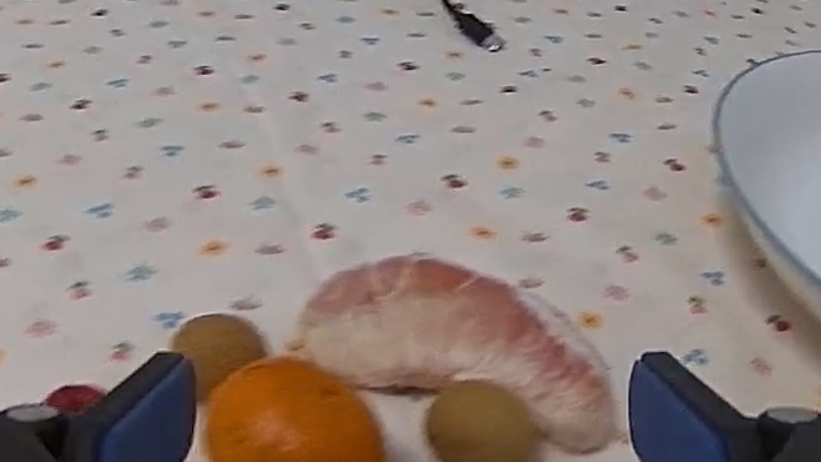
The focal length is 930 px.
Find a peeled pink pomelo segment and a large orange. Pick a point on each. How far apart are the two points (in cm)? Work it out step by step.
Peeled pink pomelo segment: pixel (402, 320), depth ≈ 25.1 cm
Large orange: pixel (291, 445), depth ≈ 19.2 cm
Offset in the image plane ≈ 2.8 cm
Depth offset = 25.1 - 19.2 = 5.9 cm
Total distance = √(offset in the image plane² + depth offset²) = √(2.8² + 5.9²) = 6.5 cm
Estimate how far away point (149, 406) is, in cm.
12.1
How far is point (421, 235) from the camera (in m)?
0.308
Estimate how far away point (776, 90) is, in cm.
35.0
